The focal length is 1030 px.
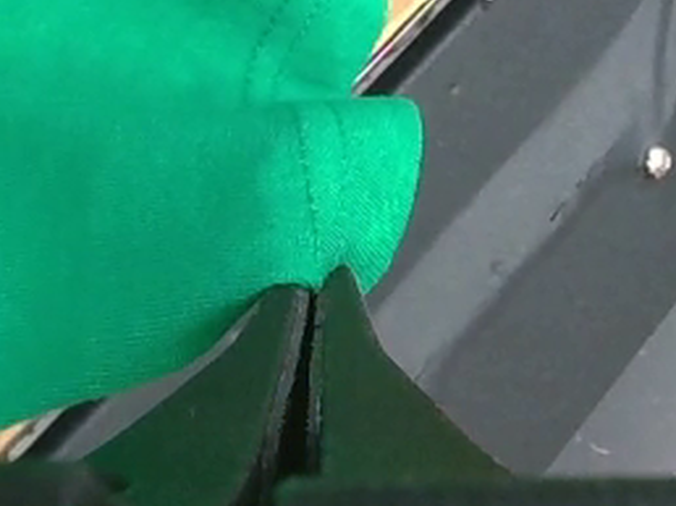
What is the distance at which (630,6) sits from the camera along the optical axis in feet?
0.90

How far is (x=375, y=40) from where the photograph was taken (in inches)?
8.76

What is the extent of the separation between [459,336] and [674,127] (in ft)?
0.29

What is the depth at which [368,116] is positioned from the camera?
164 millimetres

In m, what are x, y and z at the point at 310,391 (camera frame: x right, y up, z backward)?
(-0.003, -0.013, -0.101)

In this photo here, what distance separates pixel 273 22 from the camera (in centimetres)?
20.9

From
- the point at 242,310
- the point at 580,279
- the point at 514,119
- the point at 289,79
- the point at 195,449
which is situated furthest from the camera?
the point at 580,279

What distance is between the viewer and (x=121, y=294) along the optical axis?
0.17 m

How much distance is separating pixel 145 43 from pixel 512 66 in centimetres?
10.3

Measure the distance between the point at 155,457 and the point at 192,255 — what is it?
82 millimetres

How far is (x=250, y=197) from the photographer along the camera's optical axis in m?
0.16

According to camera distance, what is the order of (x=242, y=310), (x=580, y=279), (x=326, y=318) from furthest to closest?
1. (x=580, y=279)
2. (x=242, y=310)
3. (x=326, y=318)

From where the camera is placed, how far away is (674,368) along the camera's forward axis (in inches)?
12.68

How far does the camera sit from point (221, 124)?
0.545 feet

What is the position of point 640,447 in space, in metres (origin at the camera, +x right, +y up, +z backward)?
(0.094, -0.060, -0.323)

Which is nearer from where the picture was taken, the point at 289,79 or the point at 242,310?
the point at 242,310

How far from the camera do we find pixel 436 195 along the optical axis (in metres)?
0.26

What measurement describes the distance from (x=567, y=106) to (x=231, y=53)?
105mm

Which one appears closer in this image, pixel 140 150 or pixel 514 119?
pixel 140 150

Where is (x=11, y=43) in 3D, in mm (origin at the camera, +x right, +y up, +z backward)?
(-59, 38, -183)

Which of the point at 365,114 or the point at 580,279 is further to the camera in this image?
the point at 580,279
